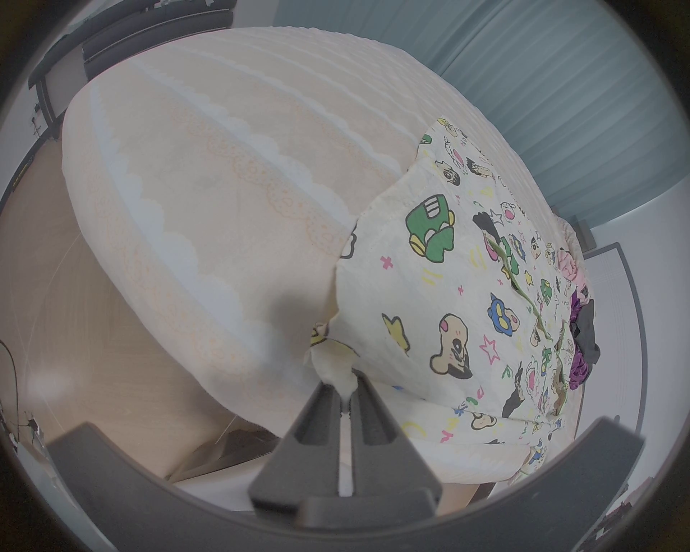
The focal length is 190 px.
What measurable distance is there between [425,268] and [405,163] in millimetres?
105

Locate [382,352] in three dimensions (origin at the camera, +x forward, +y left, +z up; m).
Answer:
(0.087, -0.019, -0.037)

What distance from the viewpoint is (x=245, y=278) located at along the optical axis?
78mm

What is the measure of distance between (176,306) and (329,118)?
17.6 cm

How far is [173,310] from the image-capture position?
65 millimetres

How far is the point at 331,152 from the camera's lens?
118mm

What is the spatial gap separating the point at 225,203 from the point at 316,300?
0.222 feet

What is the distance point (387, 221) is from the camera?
10.4 centimetres

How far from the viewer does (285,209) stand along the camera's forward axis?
0.09 m

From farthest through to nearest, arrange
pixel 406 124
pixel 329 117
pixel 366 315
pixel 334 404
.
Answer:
1. pixel 406 124
2. pixel 329 117
3. pixel 366 315
4. pixel 334 404

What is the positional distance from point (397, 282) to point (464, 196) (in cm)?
15.1

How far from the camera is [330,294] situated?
0.296ft

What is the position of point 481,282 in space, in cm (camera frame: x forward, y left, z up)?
(13.7, -11.6, -0.6)

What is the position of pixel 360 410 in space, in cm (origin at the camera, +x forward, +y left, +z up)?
(6.2, -0.6, -5.2)

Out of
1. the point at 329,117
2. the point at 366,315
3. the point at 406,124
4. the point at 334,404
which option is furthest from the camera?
the point at 406,124

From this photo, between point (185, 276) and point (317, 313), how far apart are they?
0.210ft

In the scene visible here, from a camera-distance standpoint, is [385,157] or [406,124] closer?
[385,157]

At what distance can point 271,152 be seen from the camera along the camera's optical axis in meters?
0.10

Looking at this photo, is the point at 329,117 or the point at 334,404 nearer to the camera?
the point at 334,404

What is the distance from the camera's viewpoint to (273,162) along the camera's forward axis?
9.8 centimetres

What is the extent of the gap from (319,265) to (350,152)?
3.82 inches

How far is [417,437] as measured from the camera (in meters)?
0.08

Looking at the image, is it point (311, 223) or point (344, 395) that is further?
point (311, 223)
